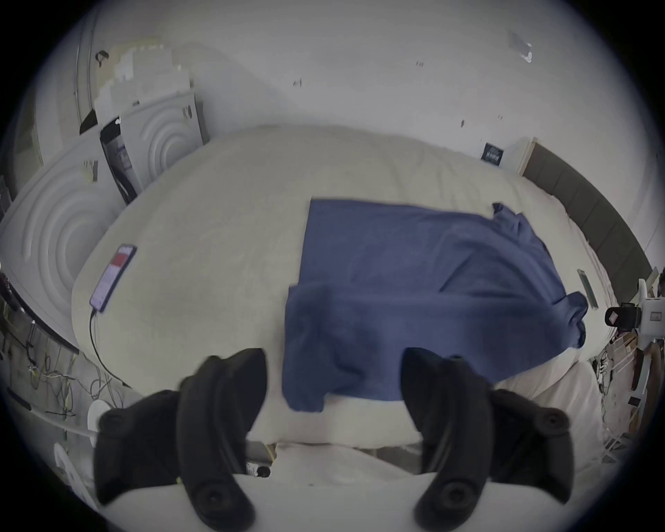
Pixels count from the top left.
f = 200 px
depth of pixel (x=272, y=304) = 0.239 meters
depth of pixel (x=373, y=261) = 0.284 meters
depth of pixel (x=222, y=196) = 0.392 meters
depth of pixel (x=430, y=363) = 0.078 meters
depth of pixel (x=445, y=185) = 0.482 meters
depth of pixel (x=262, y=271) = 0.270 meters
